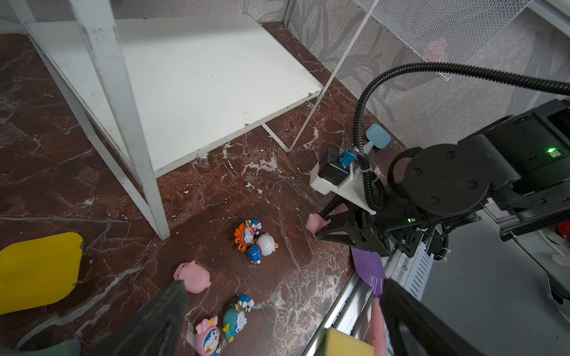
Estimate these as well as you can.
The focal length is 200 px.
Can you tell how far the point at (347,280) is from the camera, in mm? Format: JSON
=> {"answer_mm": 360}
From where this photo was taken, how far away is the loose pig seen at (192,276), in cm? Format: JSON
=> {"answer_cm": 26.1}
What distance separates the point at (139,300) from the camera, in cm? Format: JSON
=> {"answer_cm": 25.0}
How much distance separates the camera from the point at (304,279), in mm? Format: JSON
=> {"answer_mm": 335}
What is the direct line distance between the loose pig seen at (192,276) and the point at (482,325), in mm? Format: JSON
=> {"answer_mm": 579}
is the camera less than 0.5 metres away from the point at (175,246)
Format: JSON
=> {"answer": true}
